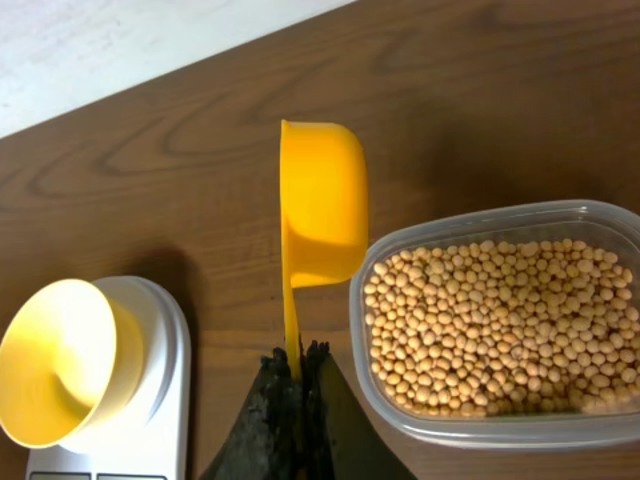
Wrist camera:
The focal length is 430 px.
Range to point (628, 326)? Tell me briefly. Depth: 23.6 cm.
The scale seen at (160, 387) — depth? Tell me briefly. Somewhere near 32.2 cm.
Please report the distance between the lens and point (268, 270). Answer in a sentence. Its depth is about 36.6 cm.
